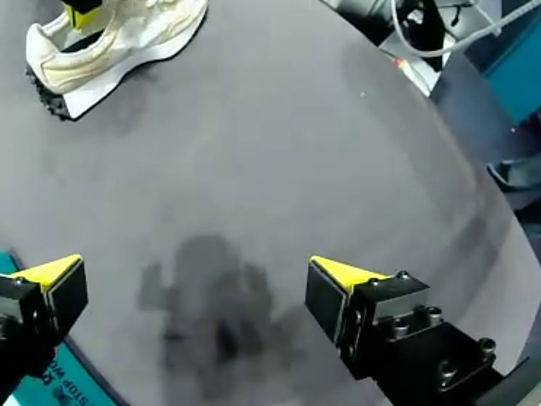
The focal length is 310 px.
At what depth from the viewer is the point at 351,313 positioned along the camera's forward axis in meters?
0.088

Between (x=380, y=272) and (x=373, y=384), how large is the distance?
0.147 meters

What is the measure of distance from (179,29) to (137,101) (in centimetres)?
11.1

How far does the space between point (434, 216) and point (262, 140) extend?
27.4 cm

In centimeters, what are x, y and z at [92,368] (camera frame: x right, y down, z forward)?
(-17.3, 18.6, 25.3)

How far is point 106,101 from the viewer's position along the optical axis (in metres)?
0.326

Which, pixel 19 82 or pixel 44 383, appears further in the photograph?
pixel 19 82

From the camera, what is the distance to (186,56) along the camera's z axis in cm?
37.1

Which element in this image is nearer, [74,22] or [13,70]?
[74,22]

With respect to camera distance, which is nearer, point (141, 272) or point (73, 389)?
point (73, 389)

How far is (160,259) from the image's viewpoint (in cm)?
30.3

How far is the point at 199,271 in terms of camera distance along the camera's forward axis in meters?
0.311

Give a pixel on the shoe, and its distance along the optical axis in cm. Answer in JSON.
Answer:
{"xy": [127, 28], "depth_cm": 27.1}

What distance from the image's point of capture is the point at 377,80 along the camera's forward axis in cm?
44.5

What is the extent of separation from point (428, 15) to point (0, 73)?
3.707 ft

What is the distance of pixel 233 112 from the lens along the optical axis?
36.6cm

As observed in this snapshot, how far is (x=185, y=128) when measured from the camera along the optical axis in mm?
344

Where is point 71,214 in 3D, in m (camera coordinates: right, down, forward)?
(-0.212, 0.020, 0.285)
